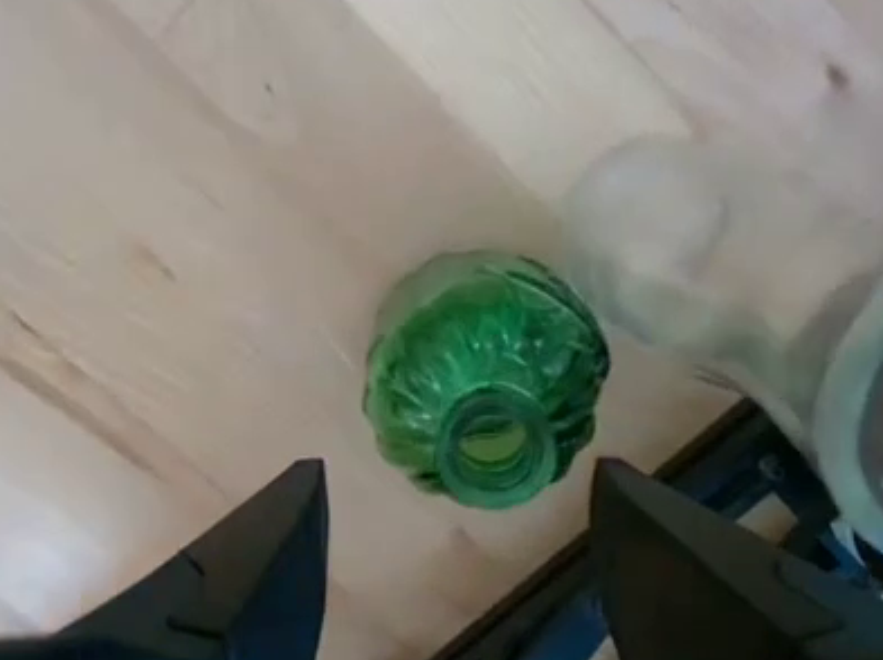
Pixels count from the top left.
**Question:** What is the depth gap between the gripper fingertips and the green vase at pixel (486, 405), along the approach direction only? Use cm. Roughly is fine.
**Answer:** Roughly 5 centimetres.

